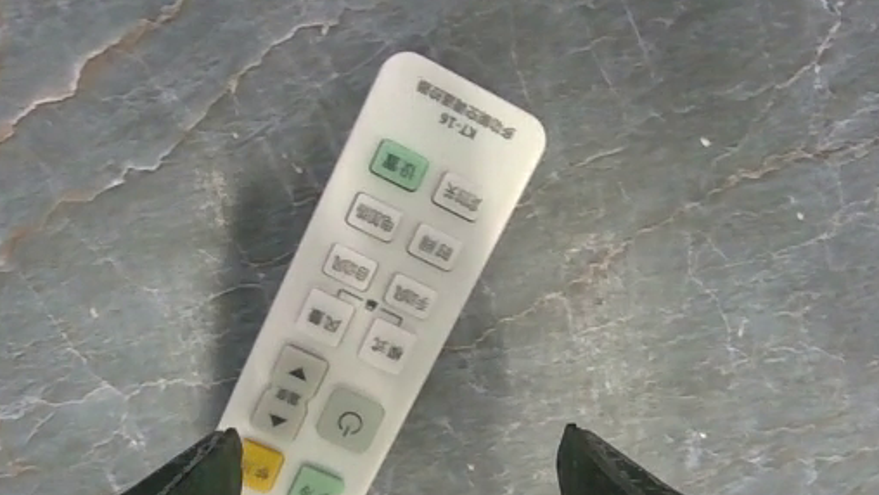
Query: Lateral shift needed to align the end effector with the white remote control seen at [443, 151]?
Result: Right: 0.9 cm
Query: Determine if the end effector, advanced 2 cm along its pointing direction, would still be short of the white remote control.
a. No
b. Yes
Result: b. Yes
